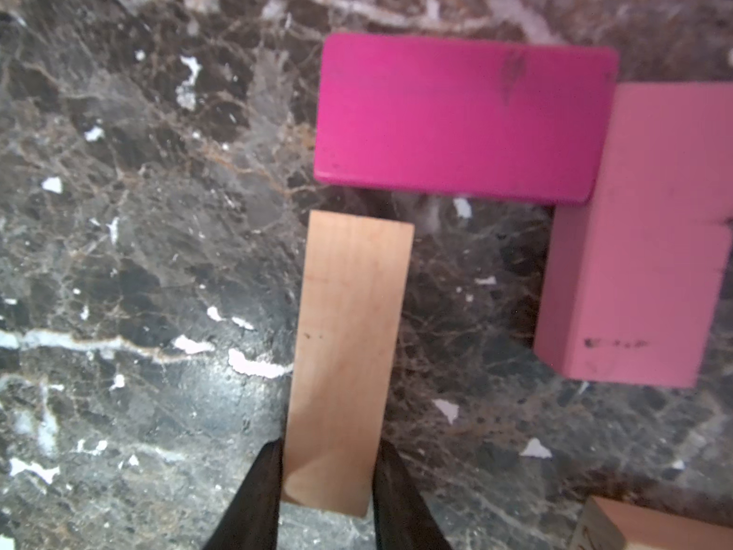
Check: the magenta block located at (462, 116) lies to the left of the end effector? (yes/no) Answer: No
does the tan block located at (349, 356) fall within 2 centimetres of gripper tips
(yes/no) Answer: No
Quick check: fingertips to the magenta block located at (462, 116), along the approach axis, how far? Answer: That'd be 0.5 inches.
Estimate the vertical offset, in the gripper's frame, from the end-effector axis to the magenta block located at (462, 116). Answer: Shift 3.4 inches up.
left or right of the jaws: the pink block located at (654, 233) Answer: Right!
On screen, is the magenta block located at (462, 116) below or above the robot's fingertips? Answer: The magenta block located at (462, 116) appears above the robot's fingertips in the picture.
